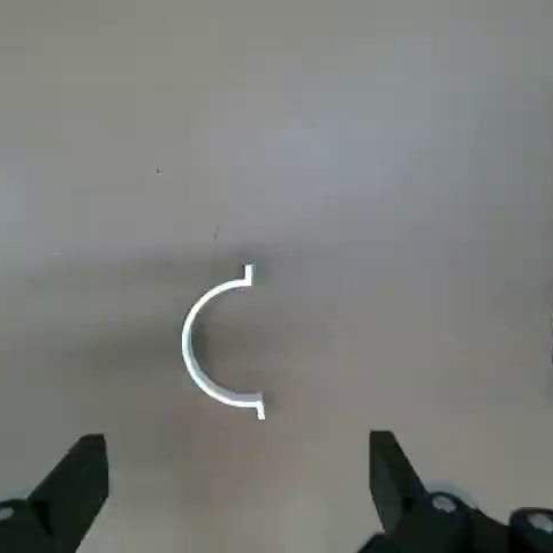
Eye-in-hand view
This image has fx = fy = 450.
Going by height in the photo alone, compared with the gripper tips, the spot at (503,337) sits higher.
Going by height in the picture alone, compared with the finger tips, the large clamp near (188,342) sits higher.
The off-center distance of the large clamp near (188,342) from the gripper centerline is 9 centimetres to the left.
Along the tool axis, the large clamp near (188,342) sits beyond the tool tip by 39 centimetres.
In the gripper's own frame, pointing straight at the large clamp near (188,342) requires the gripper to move down.
